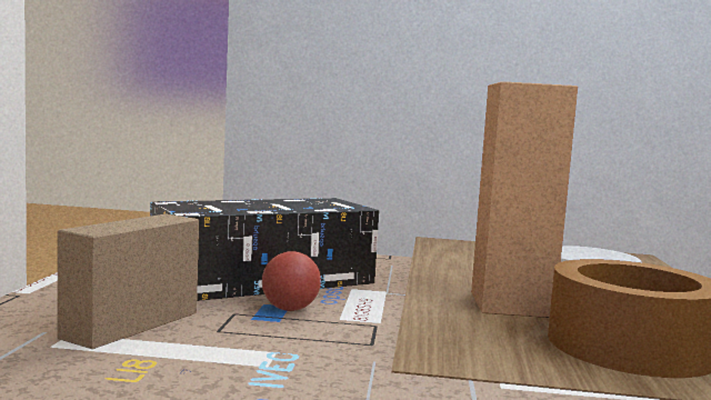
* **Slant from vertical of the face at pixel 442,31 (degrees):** 0
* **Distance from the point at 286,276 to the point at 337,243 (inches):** 3.7
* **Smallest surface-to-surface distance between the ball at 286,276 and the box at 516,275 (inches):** 4.8
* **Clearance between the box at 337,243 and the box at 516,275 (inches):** 3.2
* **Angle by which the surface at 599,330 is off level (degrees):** 90
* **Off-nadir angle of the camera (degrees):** 83
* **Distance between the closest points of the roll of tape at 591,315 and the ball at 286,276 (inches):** 6.4
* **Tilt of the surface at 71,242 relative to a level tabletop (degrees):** 90
